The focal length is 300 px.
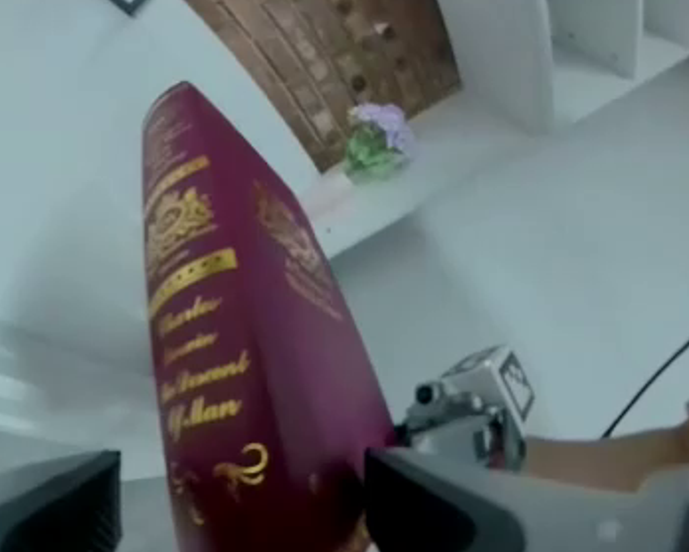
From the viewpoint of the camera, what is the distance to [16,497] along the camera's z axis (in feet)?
0.072

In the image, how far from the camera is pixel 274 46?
1.840ft

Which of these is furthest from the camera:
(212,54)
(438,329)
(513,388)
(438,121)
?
(438,329)

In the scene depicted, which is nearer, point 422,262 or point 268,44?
point 268,44

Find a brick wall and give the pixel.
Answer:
[335, 14]

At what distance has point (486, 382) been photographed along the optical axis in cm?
23.5

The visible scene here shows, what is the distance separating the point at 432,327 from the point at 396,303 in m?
0.129

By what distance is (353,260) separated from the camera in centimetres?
106.2

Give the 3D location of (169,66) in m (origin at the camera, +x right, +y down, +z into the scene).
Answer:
(-0.260, -0.367, 0.395)

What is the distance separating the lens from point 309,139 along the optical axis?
2.509 ft

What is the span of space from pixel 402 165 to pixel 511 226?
44.7cm

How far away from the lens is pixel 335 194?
2.218 feet

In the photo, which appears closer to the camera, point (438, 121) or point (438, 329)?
point (438, 121)

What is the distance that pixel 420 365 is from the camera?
0.819m

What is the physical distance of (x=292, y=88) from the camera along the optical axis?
0.646 meters

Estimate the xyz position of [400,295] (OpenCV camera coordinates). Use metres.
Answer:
(0.171, 0.058, 0.941)

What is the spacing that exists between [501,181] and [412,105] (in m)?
0.402

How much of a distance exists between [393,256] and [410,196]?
0.381m
